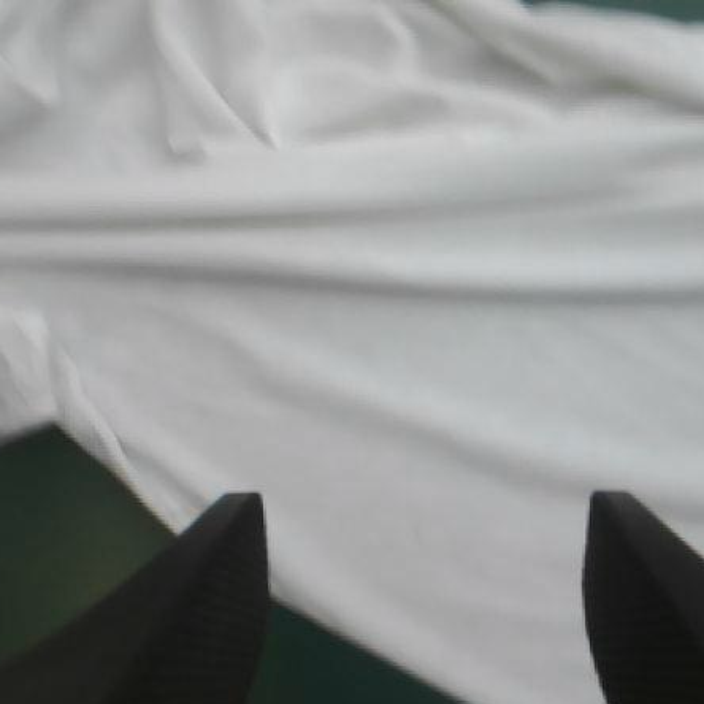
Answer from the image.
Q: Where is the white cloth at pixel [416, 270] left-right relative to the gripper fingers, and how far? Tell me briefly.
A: About 3 millimeters left.
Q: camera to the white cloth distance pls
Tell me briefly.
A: It's about 308 millimeters away.
